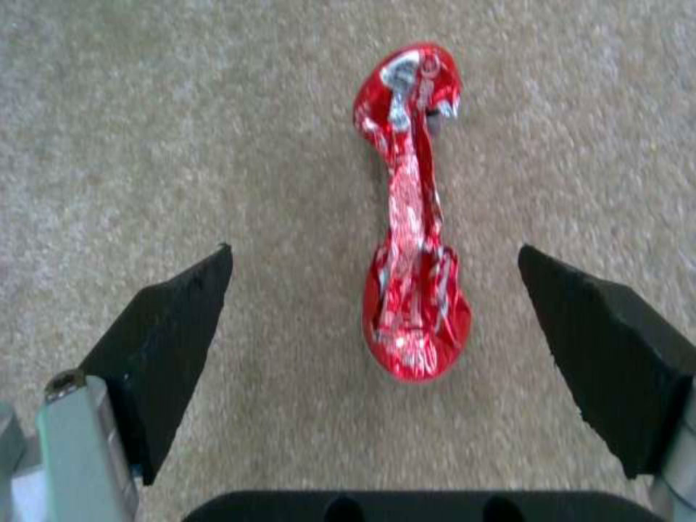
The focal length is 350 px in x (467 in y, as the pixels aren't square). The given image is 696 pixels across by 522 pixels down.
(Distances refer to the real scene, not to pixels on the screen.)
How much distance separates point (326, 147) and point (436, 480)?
0.15 m

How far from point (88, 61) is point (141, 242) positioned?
0.378 feet

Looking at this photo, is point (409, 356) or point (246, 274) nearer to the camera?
point (409, 356)

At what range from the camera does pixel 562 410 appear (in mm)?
183

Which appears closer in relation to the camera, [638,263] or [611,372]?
[611,372]

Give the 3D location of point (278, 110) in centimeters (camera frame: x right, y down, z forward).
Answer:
(-4.6, -7.4, 22.8)

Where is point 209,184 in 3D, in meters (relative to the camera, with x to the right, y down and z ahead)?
(-0.087, -0.036, 0.221)

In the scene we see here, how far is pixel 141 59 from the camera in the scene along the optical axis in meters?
0.24

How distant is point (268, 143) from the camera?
0.735 ft

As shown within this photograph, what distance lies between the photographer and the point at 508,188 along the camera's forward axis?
209 millimetres

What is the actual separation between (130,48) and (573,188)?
299 mm

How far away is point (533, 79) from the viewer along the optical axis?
223mm

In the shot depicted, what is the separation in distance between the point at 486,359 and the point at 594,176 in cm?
10.7

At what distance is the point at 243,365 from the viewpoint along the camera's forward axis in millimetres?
197

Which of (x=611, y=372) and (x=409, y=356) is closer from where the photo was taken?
(x=611, y=372)

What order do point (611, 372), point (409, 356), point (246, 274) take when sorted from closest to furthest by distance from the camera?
point (611, 372) < point (409, 356) < point (246, 274)

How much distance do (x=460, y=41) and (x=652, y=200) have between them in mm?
135

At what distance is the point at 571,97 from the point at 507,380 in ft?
0.46

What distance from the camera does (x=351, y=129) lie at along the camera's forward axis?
22.3cm

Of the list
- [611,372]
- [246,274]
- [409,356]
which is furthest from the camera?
[246,274]

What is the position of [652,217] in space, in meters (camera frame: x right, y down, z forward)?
(0.175, -0.019, 0.201)

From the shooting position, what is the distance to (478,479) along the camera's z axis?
17.8 cm

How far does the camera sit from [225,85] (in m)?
0.23
